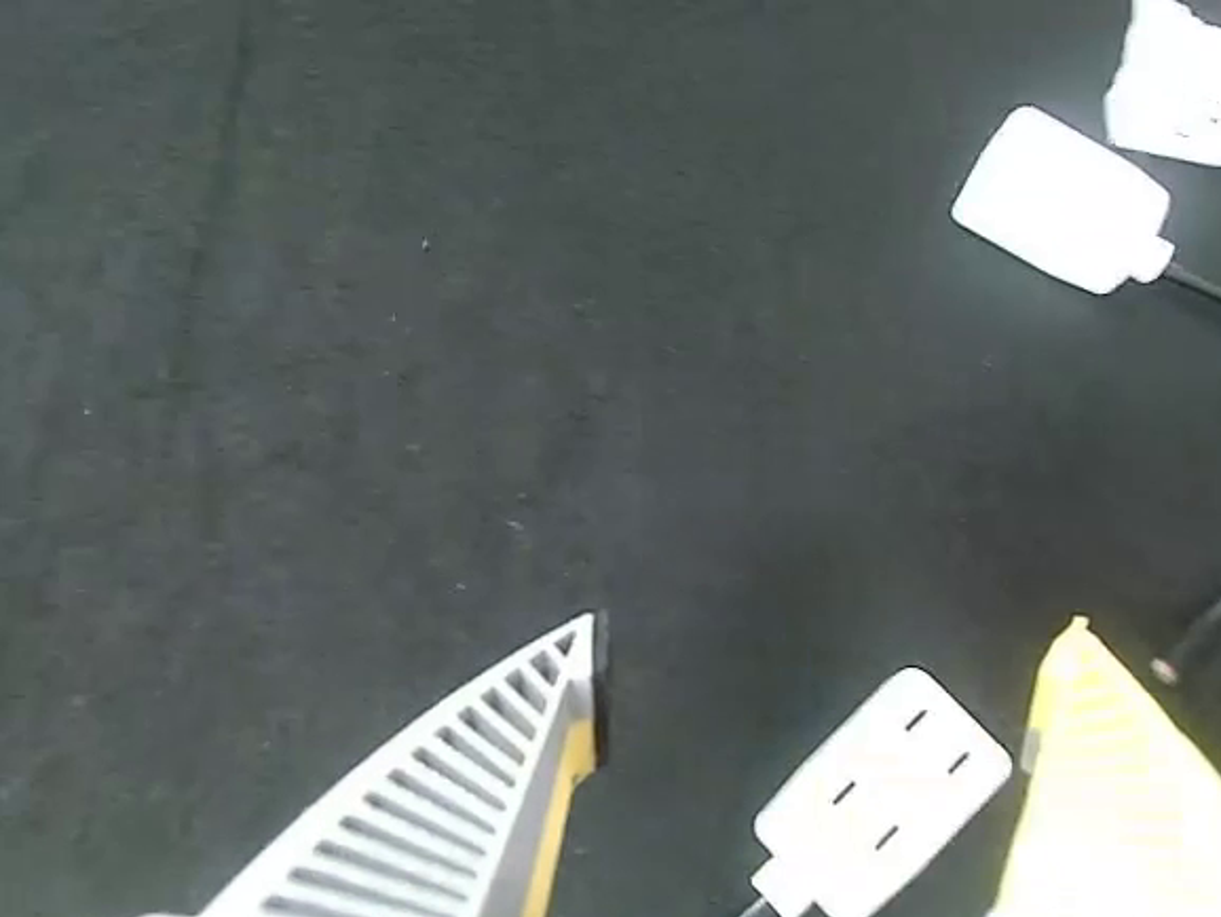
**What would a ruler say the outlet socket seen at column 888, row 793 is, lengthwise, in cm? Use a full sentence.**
Measured along its longest side, the outlet socket seen at column 888, row 793 is about 6.7 centimeters.

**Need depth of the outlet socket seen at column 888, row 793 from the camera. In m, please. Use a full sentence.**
The range from the camera to the outlet socket seen at column 888, row 793 is 0.228 meters.

